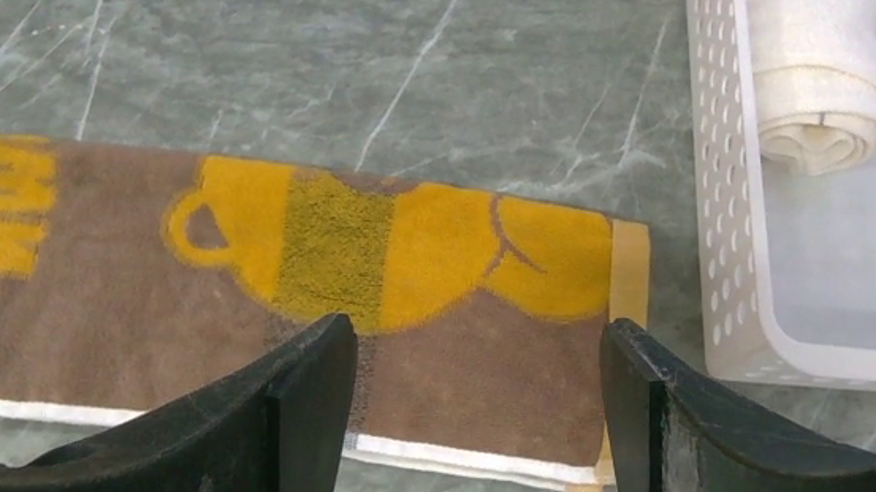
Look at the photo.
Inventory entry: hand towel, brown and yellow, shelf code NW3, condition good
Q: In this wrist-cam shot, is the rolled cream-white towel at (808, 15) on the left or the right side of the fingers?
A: right
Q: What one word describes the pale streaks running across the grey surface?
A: Veins
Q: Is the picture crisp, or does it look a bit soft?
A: It looks a bit soft, with fine details slightly smeared.
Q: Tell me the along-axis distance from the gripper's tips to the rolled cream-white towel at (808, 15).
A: 0.192 m
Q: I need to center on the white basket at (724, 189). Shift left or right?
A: right
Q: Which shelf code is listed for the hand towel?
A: Shelf code NW3
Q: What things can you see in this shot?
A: A brown and yellow towel, a white plastic basket with a rolled cream towel in it, and two dark gripper fingers.
